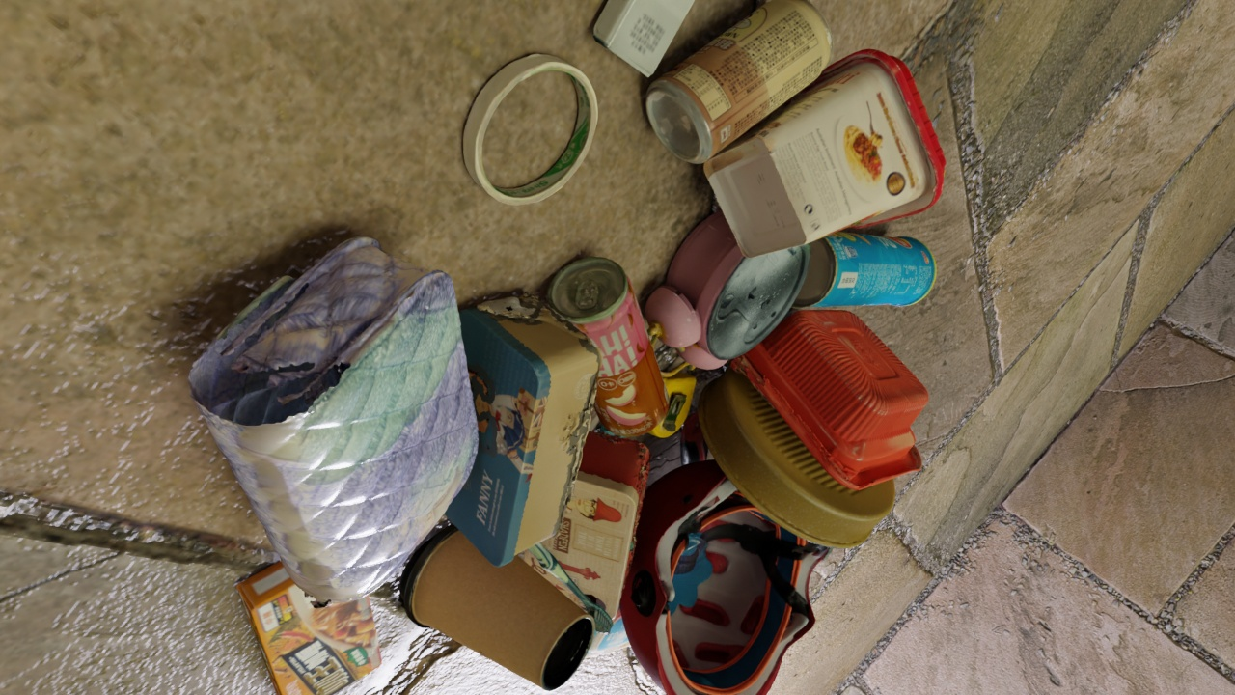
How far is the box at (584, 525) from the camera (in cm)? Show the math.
Opposite edges: (607, 434), (570, 600)
Actual size parallel to the image plane ≈ 13.9 cm
Apparent size = √((607 - 570)² + (600 - 434)²) = 170 px
Focal length ≈ 890 px
Distance = focal length × actual size / apparent size = 890 × 13.9 / 170 = 72.8 cm
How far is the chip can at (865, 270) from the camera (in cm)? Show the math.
Opposite edges: (807, 270), (935, 270)
Actual size parallel to the image plane ≈ 12.0 cm
Apparent size = 935 - 807 = 128 px
Distance = focal length × actual size / apparent size = 890 × 12.0 / 128 = 83.4 cm
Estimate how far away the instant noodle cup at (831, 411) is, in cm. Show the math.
Opposite edges: (781, 321), (916, 471)
Actual size parallel to the image plane ≈ 18.0 cm
Apparent size = √((916 - 781)² + (471 - 321)²) = 202 px
Distance = focal length × actual size / apparent size = 890 × 18.0 / 202 = 79.3 cm
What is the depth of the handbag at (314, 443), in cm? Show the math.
Opposite edges: (281, 277), (424, 539)
Actual size parallel to the image plane ≈ 16.2 cm
Apparent size = √((424 - 281)² + (539 - 277)²) = 298 px
Distance = focal length × actual size / apparent size = 890 × 16.2 / 298 = 48.4 cm
